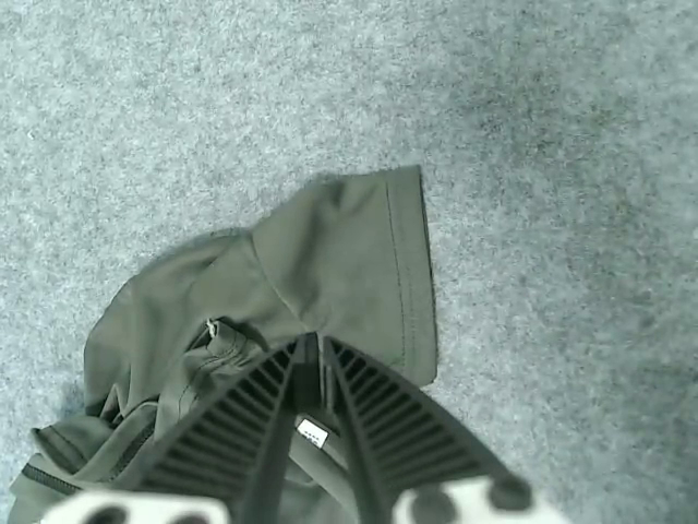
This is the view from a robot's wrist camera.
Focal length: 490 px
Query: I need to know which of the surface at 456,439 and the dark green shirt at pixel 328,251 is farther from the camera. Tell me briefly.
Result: The more distant is the dark green shirt at pixel 328,251.
